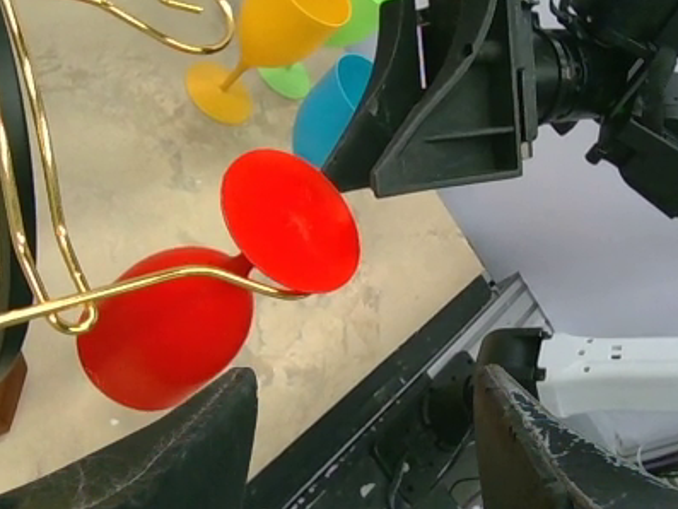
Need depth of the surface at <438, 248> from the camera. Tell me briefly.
832 millimeters.
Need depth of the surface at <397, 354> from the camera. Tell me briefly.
702 millimeters.
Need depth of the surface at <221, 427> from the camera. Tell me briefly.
118 millimeters.
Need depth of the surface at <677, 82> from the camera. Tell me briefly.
399 millimeters.
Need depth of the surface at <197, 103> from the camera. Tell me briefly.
673 millimeters.
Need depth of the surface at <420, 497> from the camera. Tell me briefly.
619 millimeters.
